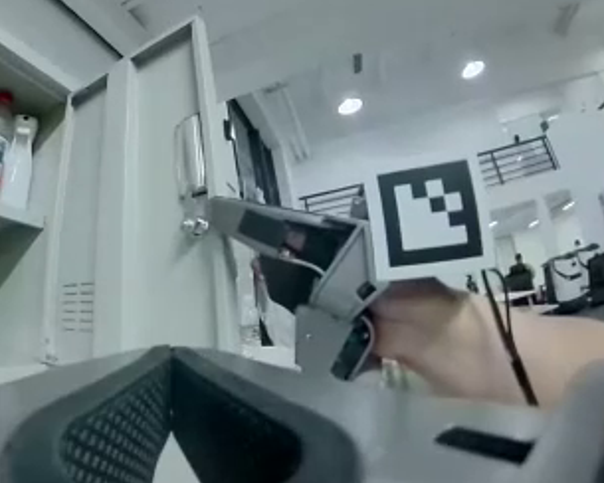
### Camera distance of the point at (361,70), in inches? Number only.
200.6

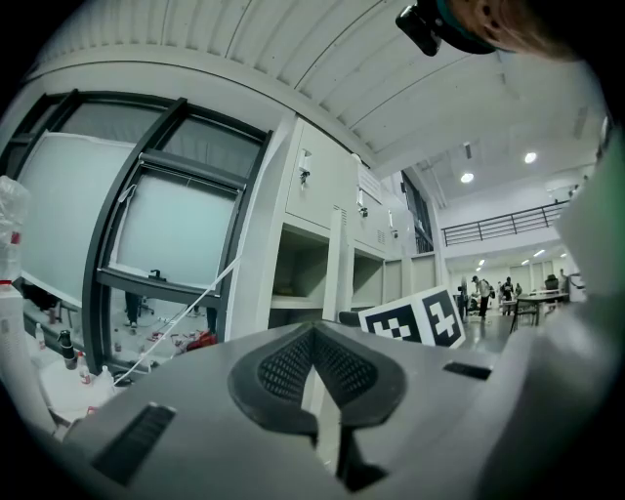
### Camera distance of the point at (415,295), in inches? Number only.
4.2

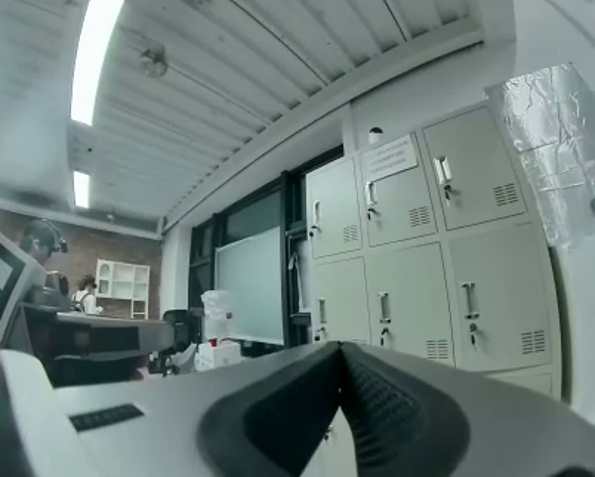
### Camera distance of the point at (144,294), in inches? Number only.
165.4

